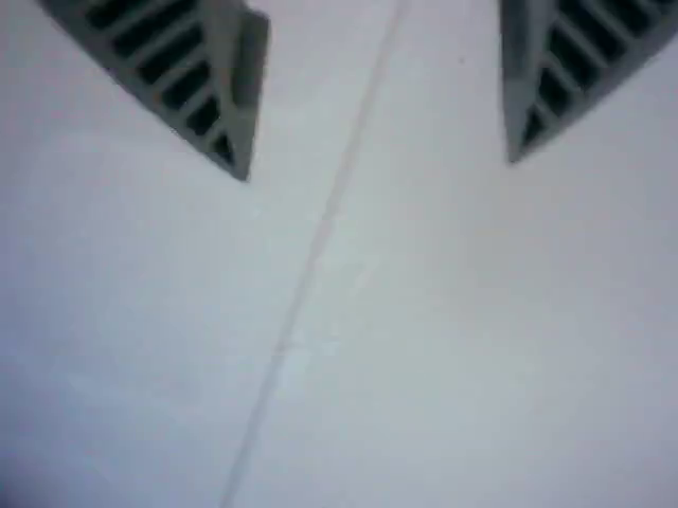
Going straight from the paper at (424, 372) to point (673, 194) covers 14.0 cm.
The paper at (424, 372) sits 20.2 cm from the camera.
Straight-line distance, point (281, 95) to point (332, 432): 15.0 cm.
